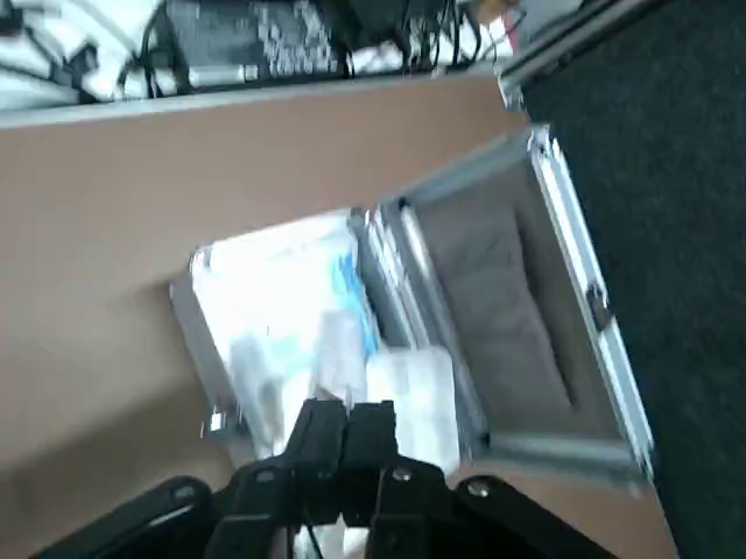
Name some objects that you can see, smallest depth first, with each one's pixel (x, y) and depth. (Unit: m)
- black electronic device: [333, 464], 0.111 m
- white plastic package: [267, 297], 0.359 m
- white plastic package: [420, 383], 0.388 m
- black electronic device: [216, 44], 0.451 m

